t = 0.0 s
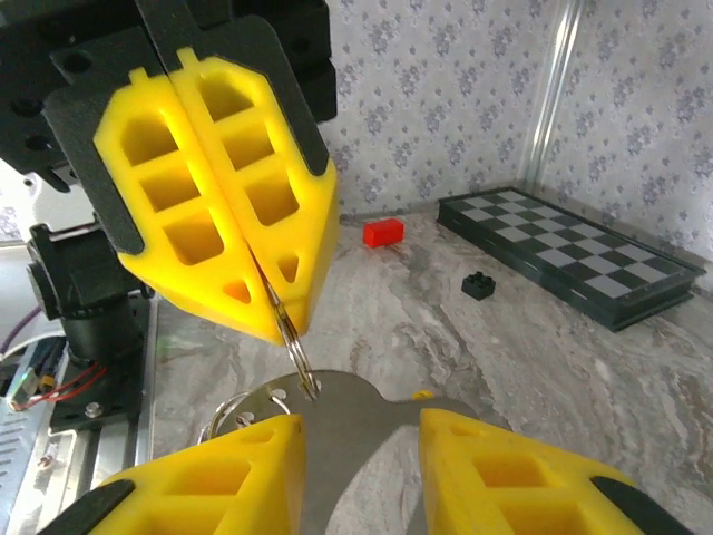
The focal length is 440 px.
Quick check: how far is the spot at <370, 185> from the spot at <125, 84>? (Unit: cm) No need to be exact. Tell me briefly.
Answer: 74 centimeters or so.
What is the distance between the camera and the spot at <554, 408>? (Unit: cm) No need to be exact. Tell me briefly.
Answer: About 41 centimeters from the camera.
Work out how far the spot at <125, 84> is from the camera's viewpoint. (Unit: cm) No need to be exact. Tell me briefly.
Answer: 9 centimeters, roughly.
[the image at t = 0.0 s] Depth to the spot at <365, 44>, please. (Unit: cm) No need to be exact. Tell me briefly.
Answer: Approximately 69 centimeters.
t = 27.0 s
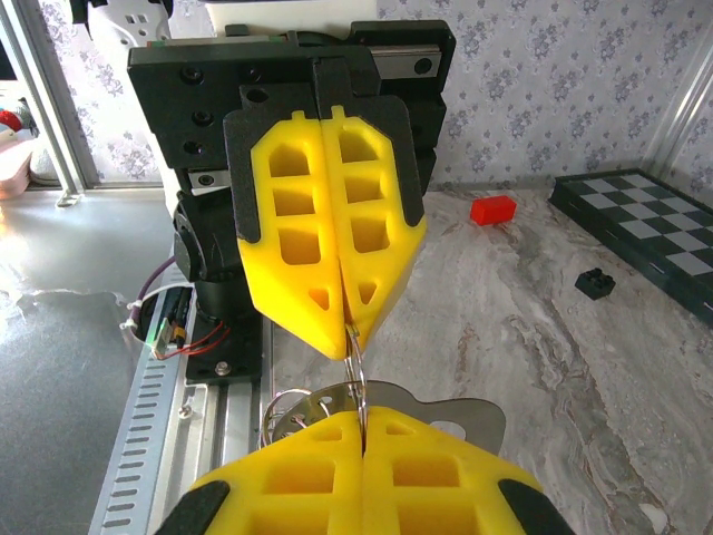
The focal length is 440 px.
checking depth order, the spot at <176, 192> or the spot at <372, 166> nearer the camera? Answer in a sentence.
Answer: Pretty sure it's the spot at <372, 166>.
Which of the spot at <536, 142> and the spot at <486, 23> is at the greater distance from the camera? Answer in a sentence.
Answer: The spot at <536, 142> is deeper.
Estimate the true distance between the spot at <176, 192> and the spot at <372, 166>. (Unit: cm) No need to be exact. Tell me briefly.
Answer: Roughly 31 centimeters.
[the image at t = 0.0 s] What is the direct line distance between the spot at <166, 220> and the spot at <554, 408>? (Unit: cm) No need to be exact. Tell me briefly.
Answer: About 42 centimeters.
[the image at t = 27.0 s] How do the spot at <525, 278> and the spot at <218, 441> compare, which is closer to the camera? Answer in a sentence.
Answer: The spot at <218, 441> is closer to the camera.
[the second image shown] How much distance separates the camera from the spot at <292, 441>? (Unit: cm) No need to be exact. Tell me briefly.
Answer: About 8 centimeters.
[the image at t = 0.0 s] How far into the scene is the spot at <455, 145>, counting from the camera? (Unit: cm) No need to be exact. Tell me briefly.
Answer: Roughly 84 centimeters.
